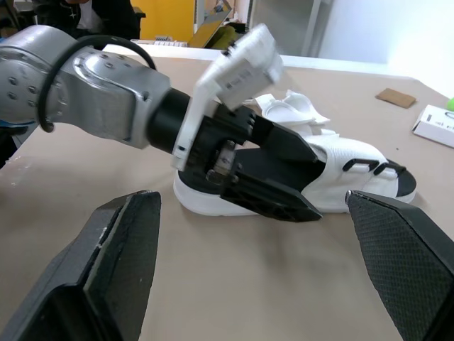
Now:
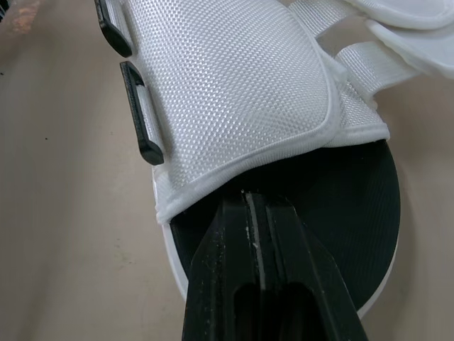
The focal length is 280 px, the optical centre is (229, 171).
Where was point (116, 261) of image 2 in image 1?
out of view
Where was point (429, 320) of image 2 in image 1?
out of view
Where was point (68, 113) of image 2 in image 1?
[13, 304]
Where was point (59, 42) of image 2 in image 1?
[30, 221]
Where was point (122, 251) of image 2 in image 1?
out of view
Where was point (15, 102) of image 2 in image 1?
out of view
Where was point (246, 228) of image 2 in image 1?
on the gripper
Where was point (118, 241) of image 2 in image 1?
out of view
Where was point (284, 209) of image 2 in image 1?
on the gripper
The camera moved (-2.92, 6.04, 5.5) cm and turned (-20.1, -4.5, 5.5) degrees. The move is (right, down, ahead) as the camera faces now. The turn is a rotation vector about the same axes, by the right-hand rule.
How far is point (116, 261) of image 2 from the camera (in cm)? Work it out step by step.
Same point in image 1: out of view, so can't triangulate
Estimated depth ~ 10.5 cm
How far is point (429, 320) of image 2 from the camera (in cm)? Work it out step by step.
Same point in image 1: out of view, so can't triangulate
Estimated depth ~ 9.3 cm
